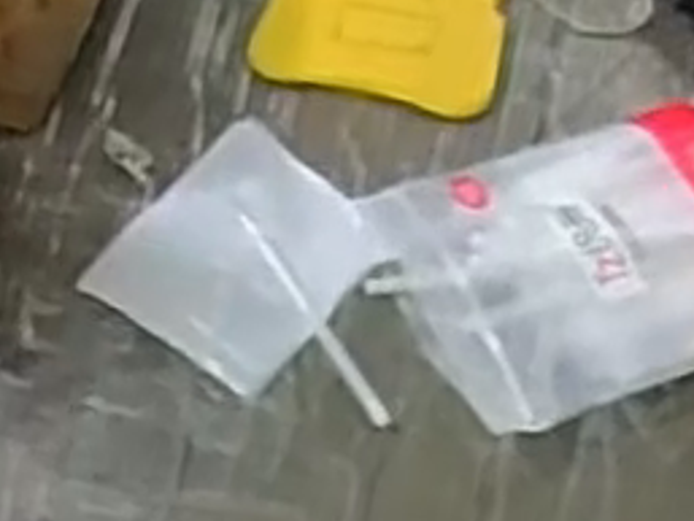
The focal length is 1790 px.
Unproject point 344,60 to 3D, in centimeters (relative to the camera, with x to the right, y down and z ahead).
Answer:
(-0.1, -7.9, 71.1)

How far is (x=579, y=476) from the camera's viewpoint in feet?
2.001

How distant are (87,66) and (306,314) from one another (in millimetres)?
151

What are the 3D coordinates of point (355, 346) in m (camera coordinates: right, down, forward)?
(0.003, 0.031, 0.637)

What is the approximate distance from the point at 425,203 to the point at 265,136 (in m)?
0.072

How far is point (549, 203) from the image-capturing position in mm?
654

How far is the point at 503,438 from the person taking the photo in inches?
24.17

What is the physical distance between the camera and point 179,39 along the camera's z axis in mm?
718

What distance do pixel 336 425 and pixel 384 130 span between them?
13.1 centimetres

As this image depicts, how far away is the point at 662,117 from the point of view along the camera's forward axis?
0.686m

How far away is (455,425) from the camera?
61.8 centimetres

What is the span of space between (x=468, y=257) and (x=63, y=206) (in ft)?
0.508

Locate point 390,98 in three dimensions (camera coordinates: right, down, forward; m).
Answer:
(0.017, -0.063, 0.701)

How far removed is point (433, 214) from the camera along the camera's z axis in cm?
65.6

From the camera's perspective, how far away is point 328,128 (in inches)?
27.31

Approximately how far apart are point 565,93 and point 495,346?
14.2cm

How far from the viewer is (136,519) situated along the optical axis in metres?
0.598
